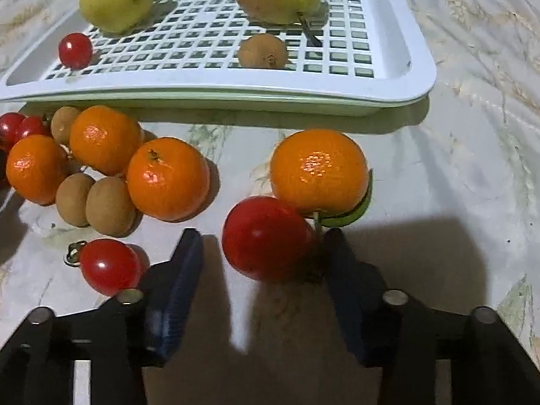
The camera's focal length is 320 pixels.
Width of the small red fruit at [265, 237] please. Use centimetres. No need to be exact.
Roughly 3 centimetres.
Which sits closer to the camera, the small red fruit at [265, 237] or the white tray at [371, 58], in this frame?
The small red fruit, I think.
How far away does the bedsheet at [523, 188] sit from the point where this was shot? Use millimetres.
It's 120 millimetres away.
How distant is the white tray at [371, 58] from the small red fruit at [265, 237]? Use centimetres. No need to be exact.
I'd say 14 centimetres.
